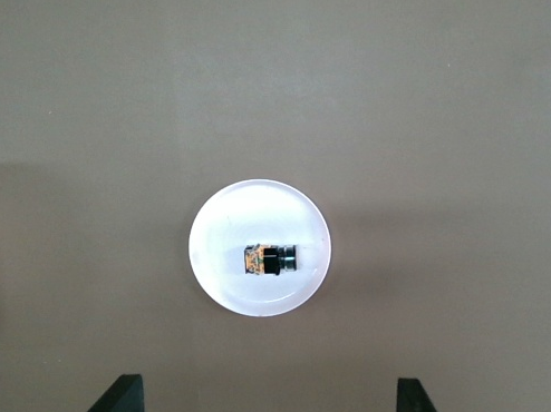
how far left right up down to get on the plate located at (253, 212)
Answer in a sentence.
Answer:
Move 0.050 meters left and 0.038 meters up.
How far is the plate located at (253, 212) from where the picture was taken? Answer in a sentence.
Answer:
It's 0.573 meters away.
